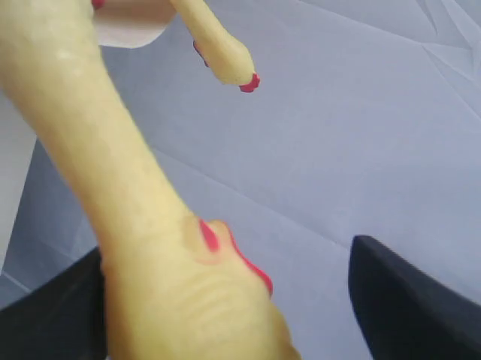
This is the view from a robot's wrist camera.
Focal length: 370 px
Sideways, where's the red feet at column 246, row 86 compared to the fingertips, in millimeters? Right by 10 mm
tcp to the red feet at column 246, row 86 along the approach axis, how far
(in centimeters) 26.6 cm
